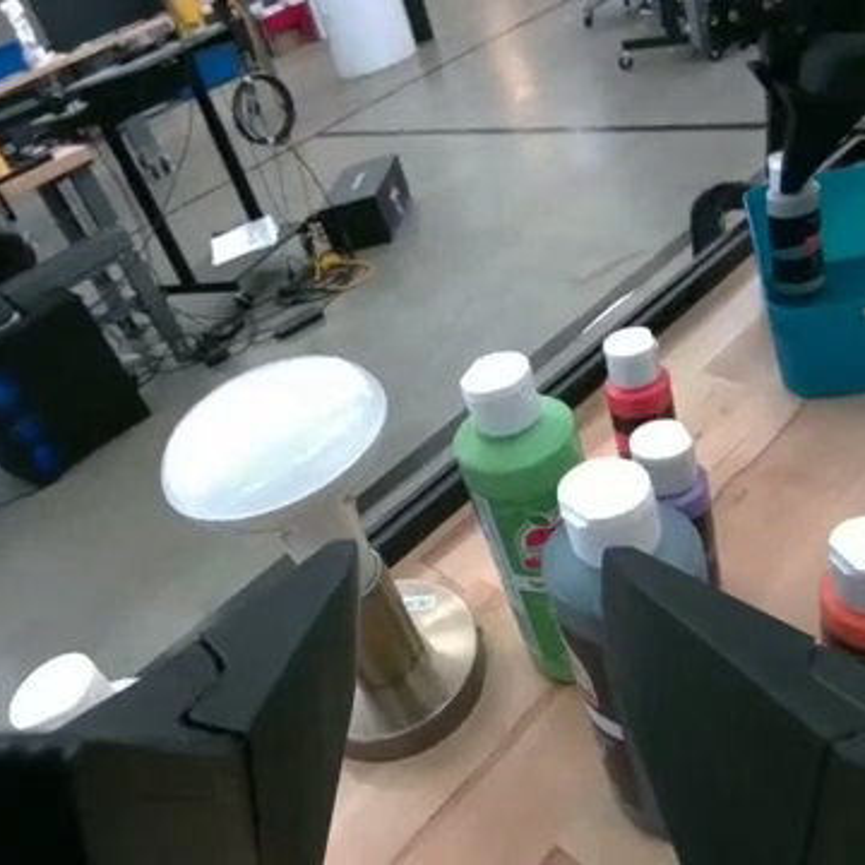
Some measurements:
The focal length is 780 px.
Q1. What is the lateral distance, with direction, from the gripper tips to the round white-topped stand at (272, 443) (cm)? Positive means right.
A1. -6.3

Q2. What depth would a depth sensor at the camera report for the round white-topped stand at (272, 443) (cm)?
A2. 29.7

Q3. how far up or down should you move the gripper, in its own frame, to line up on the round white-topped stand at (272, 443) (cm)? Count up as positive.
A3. -4.7

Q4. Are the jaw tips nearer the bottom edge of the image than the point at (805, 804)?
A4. no

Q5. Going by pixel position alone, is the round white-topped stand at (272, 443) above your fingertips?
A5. yes

